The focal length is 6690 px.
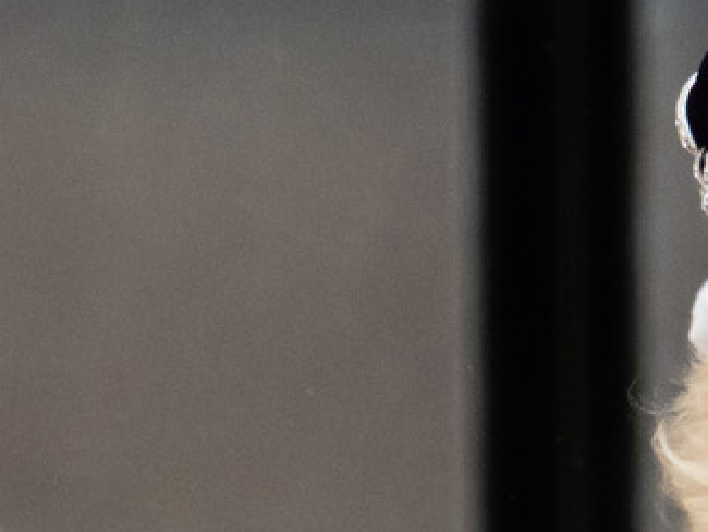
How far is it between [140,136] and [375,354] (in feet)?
2.12

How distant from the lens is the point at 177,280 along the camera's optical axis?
43.0ft

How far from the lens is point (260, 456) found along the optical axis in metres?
13.1

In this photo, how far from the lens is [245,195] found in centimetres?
1316

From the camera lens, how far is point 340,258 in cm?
1325

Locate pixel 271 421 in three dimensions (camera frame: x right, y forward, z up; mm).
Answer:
(-162, 13118, -305)

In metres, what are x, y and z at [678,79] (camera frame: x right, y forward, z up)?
(0.64, 13.30, 0.37)

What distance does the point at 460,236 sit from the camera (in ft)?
43.8

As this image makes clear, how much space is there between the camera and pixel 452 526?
43.4 feet

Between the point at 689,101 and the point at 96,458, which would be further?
the point at 96,458

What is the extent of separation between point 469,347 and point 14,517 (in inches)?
40.8

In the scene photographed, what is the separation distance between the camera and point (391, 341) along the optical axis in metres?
13.3

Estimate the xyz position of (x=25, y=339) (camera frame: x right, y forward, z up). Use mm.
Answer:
(-637, 12958, -141)

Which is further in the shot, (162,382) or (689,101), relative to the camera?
(162,382)

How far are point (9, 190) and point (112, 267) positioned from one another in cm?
26

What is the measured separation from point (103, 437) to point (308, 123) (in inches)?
30.6

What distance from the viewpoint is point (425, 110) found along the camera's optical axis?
13312 millimetres

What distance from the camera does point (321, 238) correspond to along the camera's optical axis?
43.4ft

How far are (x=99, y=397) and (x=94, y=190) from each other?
0.41 meters

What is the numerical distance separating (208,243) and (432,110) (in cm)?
55

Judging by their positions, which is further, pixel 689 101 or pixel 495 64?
pixel 495 64
